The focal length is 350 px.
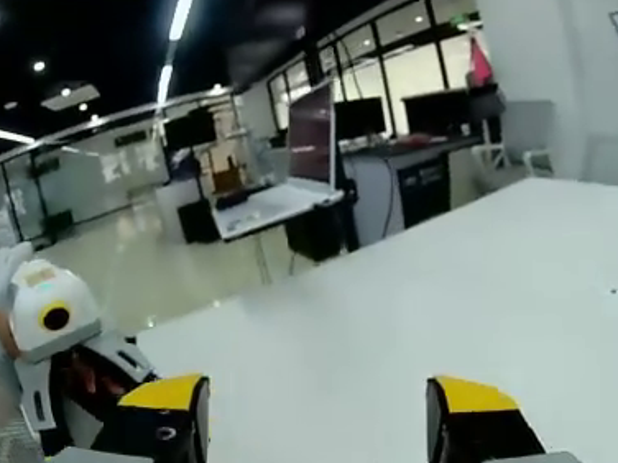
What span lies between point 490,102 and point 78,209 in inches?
208.13

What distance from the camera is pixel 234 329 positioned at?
50.9cm

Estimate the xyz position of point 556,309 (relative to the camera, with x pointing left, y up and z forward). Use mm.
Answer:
(-316, -106, 357)

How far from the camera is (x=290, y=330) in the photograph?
0.480 metres

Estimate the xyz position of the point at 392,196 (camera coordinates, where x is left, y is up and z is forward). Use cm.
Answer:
(-51.6, 21.7, 211.3)

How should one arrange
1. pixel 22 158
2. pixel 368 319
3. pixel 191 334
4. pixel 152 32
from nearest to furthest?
pixel 368 319, pixel 191 334, pixel 152 32, pixel 22 158

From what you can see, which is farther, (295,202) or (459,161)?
(459,161)

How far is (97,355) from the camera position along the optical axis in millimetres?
228

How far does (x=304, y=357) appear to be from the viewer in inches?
16.29

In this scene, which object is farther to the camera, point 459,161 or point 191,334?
point 459,161

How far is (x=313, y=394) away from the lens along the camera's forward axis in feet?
1.129

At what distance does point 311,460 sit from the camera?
259mm

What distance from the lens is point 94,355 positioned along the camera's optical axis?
8.99 inches

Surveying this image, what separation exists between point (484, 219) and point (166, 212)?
342.9 cm

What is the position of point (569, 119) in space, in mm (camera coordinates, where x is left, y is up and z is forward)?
(-1579, 659, 1588)

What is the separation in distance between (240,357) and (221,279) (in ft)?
7.164

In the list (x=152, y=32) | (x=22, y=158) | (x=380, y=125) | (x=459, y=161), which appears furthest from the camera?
(x=22, y=158)

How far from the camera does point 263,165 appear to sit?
4.324 m

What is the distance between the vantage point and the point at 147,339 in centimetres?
51.3

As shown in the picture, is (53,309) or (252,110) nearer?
(53,309)

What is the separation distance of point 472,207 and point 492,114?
1.627 metres

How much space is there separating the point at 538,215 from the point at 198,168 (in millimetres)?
3506

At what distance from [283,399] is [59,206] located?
5433 mm
